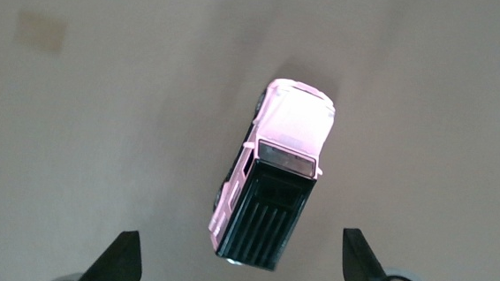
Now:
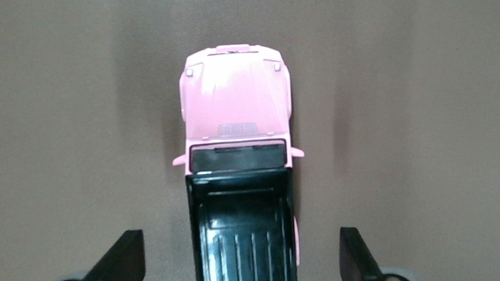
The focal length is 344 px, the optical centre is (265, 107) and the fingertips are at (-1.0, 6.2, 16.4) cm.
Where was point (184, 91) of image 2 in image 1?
[268, 102]
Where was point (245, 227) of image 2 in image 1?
[275, 204]
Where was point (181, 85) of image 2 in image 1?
[268, 96]
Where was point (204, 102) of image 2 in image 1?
[278, 116]
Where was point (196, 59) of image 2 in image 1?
[284, 85]
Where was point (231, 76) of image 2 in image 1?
[301, 107]
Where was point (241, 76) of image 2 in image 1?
[307, 110]
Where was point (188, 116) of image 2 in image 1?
[264, 120]
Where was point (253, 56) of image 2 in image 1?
[319, 100]
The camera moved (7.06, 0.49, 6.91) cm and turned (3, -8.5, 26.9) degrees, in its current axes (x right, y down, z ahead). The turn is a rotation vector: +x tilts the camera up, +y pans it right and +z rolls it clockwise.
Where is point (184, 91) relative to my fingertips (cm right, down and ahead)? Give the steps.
Same point in image 1: (268, 102)
Lens distortion: small
Corrected for the turn = (268, 102) rotated by (-3, 8.5, -26.9) degrees = (319, 107)
Shift in x = 319 - 184 = 135 px
Pixels from centre = 319 - 265 = 54 px
Depth = (focal length * move right - pixels from centre * move ahead) / shift = (344 * 7.06 - 54 * 6.91) / 135 = (2428.64 - 373.14) / 135 = 2055.5 / 135 = 15.2 cm
Right of the camera = (x - centre x) * depth / focal length = (184 - 265) * 15.2 / 344 = -3.6 cm
Down from the camera = (y - centre y) * depth / focal length = (91 - 107) * 15.2 / 344 = -0.7 cm
Offset = (right, down, depth) - fingertips = (-3.6, -0.7, 15.2) - (-1.0, 6.2, 16.4) = (-2.6, -6.9, -1.2) cm
Would the fingertips close on that exact spot? no
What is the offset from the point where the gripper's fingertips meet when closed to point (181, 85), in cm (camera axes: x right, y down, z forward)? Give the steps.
Same point in image 1: (268, 96)
Lens distortion: small
Corrected for the turn = (268, 96) rotated by (-3, 8.5, -26.9) degrees = (316, 101)
Shift in x = 316 - 181 = 135 px
Pixels from centre = 316 - 265 = 51 px
Depth = (focal length * move right - pixels from centre * move ahead) / shift = (344 * 7.06 - 51 * 6.91) / 135 = (2428.64 - 352.41) / 135 = 2076.23 / 135 = 15.4 cm
Right of the camera = (x - centre x) * depth / focal length = (181 - 265) * 15.4 / 344 = -3.8 cm
Down from the camera = (y - centre y) * depth / focal length = (85 - 107) * 15.4 / 344 = -1.0 cm
Offset = (right, down, depth) - fingertips = (-3.8, -1.0, 15.4) - (-1.0, 6.2, 16.4) = (-2.8, -7.2, -1.0) cm
Would the fingertips close on that exact spot? no
